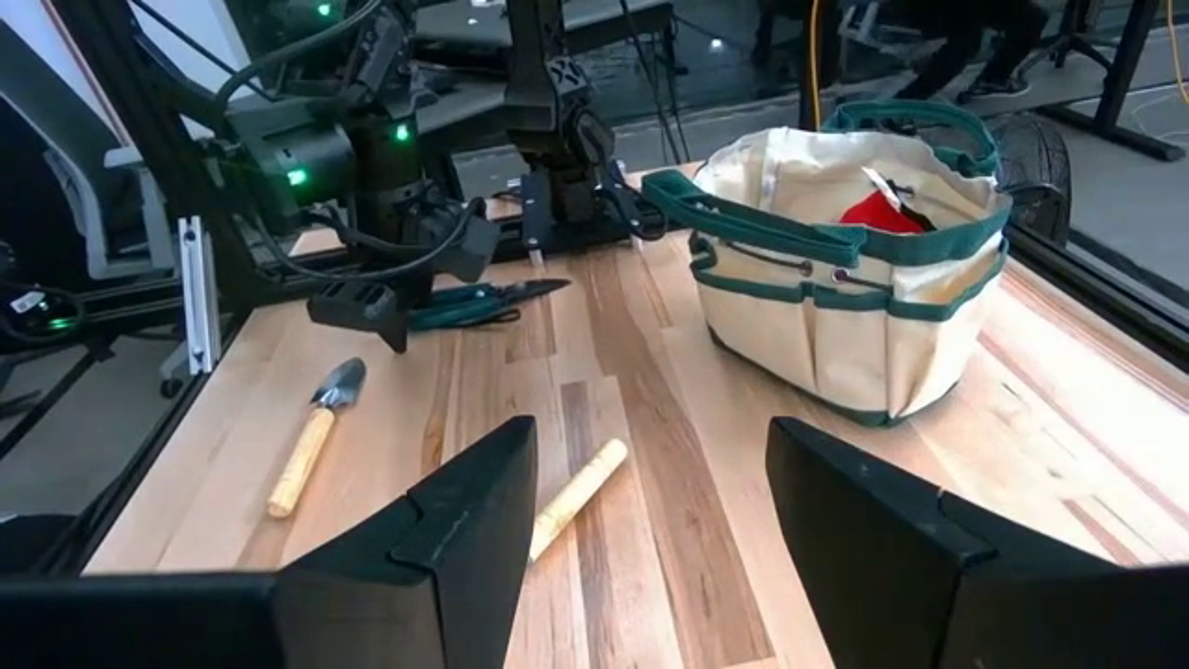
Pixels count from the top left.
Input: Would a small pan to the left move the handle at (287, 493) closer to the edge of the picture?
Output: no
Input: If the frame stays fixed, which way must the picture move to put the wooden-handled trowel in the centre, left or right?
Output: right
